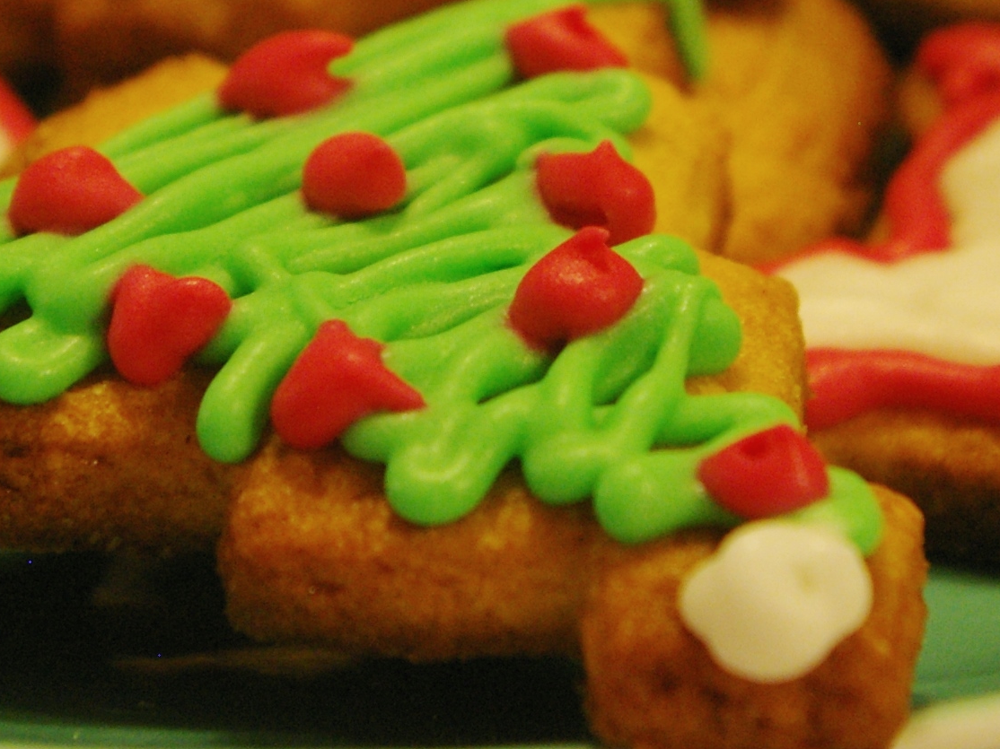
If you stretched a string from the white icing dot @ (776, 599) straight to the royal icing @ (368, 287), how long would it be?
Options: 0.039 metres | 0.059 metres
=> 0.039 metres
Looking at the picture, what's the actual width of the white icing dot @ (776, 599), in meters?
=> 0.011 metres.
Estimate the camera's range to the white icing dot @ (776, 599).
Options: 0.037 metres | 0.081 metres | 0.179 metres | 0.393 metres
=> 0.179 metres
